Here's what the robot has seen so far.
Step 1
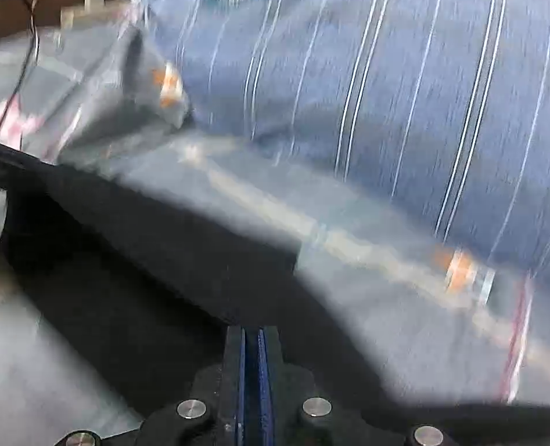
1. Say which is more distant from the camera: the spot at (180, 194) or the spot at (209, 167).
spot at (209, 167)
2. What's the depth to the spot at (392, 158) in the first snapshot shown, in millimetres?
449
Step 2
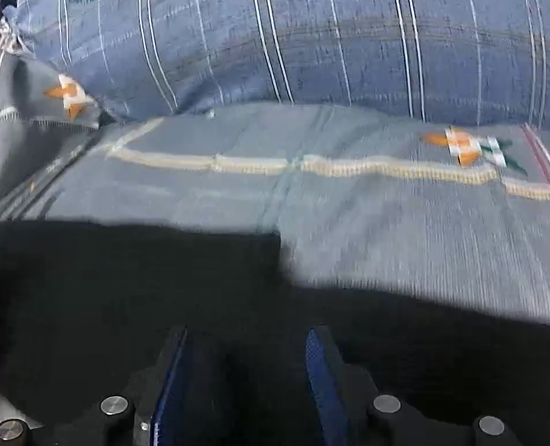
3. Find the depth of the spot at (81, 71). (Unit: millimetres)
446
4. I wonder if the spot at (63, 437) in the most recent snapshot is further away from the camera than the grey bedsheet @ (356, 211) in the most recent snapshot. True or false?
False.
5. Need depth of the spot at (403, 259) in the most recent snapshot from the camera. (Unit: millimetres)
203
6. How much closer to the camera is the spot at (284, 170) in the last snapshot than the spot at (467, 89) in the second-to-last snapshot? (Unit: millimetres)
91
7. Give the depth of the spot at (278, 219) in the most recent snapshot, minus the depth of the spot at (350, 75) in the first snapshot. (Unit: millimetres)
-203
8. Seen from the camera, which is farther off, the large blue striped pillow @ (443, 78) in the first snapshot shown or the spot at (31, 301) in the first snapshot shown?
large blue striped pillow @ (443, 78) in the first snapshot shown
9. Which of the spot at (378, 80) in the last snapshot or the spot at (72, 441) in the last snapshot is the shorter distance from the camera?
spot at (72, 441) in the last snapshot
